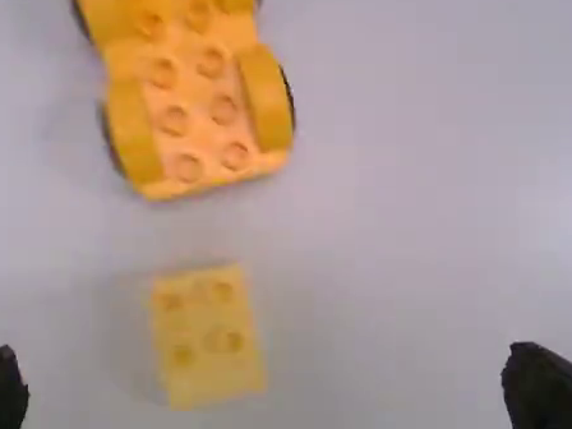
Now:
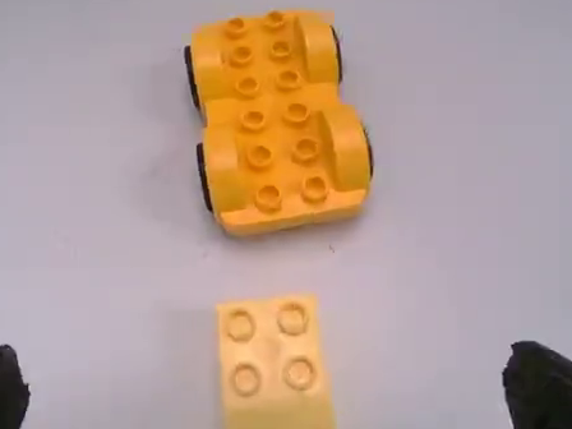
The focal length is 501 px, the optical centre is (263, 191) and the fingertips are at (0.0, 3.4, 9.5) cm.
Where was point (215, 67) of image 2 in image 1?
out of view
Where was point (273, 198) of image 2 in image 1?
[193, 168]
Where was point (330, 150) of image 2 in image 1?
[249, 108]
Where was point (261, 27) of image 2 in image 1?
out of view
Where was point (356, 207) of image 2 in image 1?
[278, 168]
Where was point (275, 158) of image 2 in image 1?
[190, 119]
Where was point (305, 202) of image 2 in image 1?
[227, 169]
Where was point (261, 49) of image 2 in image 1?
out of view
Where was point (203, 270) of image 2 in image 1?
[124, 233]
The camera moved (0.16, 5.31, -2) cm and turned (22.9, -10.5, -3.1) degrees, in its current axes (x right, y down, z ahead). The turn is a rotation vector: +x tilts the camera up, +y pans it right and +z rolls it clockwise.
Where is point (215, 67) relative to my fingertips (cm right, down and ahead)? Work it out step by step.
In image 1: out of view, so can't triangulate
Depth: about 19.1 cm
Right of the camera = (x - centre x) * depth / focal length = (215 - 263) * 19.1 / 501 = -1.8 cm
Down from the camera = (y - centre y) * depth / focal length = (67 - 191) * 19.1 / 501 = -4.7 cm
From the fingertips = (right, down, depth) - fingertips = (-1.8, -4.7, 19.1) - (0.0, 3.4, 9.5) = (-1.8, -8.1, 9.6) cm
Would closing now pinch that exact spot? no
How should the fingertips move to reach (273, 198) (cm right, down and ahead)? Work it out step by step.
In image 1: (193, 168)
Lens distortion: small
Corrected for the turn = (193, 168) rotated by (-22.9, 10.5, 3.1) degrees = (281, 374)
Disparity in y = 374 - 198 = 176 px
Pixels from centre = 374 - 191 = 183 px
Depth = (focal length * move down - pixels from centre * move ahead) / disparity = (501 * 5.31 - 183 * (-2)) / 176 = (2660.31 - (-366)) / 176 = 3026.31 / 176 = 17.2 cm
Right of the camera = (x - centre x) * depth / focal length = (273 - 263) * 17.2 / 501 = 0.3 cm
Down from the camera = (y - centre y) * depth / focal length = (198 - 191) * 17.2 / 501 = 0.2 cm
From the fingertips = (right, down, depth) - fingertips = (0.3, 0.2, 17.2) - (0.0, 3.4, 9.5) = (0.3, -3.2, 7.7) cm
Would closing now pinch that exact spot? no
